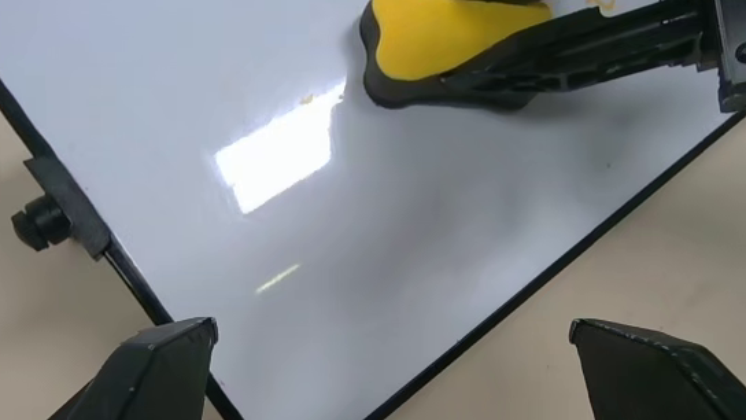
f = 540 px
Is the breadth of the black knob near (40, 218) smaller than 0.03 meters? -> Yes
